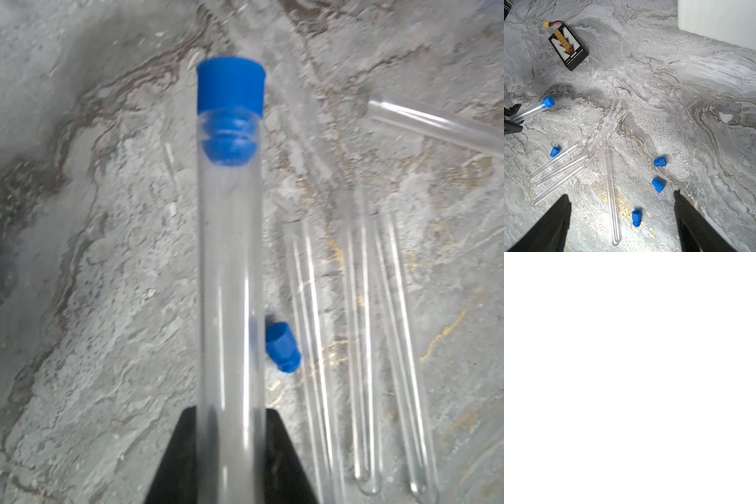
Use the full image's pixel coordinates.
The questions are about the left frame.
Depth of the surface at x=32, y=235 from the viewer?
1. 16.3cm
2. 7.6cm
1.
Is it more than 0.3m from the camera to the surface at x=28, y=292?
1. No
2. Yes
1.
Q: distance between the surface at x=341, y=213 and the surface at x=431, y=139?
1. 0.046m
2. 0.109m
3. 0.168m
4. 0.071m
4.
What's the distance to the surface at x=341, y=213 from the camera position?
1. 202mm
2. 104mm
1.
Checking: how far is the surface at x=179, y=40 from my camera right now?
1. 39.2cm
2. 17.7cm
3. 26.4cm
2.
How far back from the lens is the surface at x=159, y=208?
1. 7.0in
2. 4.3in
1.
